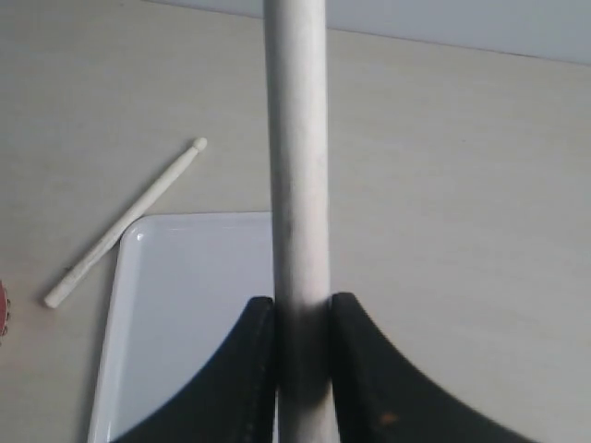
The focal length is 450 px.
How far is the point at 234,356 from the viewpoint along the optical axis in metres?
0.087

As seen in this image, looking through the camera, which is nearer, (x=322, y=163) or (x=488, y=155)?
(x=322, y=163)

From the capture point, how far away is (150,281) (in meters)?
0.450

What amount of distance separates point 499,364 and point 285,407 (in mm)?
369

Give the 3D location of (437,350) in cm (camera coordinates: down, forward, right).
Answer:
(13.3, 41.7, 13.0)

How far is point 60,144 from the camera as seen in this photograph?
0.531 metres

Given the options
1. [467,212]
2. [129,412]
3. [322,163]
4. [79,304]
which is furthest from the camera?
[467,212]

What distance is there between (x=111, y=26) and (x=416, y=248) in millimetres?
499

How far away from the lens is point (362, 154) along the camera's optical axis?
523 mm

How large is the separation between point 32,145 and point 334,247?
36.7 cm

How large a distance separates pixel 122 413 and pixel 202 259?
0.151 meters

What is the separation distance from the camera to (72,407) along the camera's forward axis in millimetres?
395

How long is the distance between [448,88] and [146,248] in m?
0.407

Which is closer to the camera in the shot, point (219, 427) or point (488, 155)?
point (219, 427)

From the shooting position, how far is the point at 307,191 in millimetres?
100

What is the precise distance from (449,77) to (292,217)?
0.544 meters

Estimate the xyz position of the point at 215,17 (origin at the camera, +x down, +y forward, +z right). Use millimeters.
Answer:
(-260, 635, -109)

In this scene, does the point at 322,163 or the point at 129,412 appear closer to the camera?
the point at 322,163

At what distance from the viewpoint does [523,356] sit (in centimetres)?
41.4

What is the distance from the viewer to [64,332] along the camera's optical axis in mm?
426

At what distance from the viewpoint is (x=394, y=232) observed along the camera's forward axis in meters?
0.476

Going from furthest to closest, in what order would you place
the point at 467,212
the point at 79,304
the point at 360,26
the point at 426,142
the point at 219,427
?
the point at 360,26 → the point at 426,142 → the point at 467,212 → the point at 79,304 → the point at 219,427

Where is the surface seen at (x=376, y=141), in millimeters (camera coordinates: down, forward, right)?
(-73, 532, 96)
